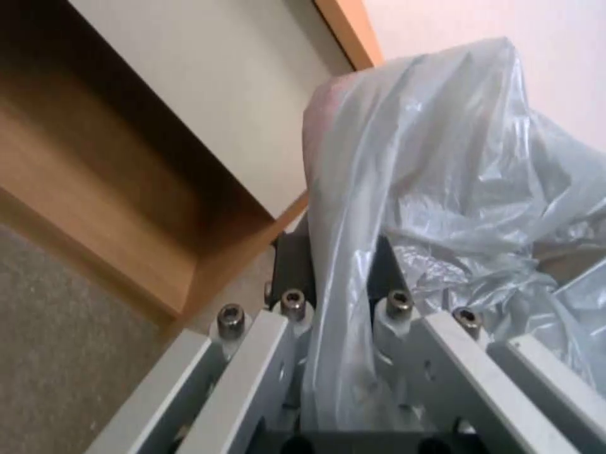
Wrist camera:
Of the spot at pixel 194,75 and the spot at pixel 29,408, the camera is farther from the spot at pixel 29,408.
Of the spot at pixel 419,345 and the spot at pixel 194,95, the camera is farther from the spot at pixel 194,95.
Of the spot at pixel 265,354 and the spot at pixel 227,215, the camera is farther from the spot at pixel 227,215.
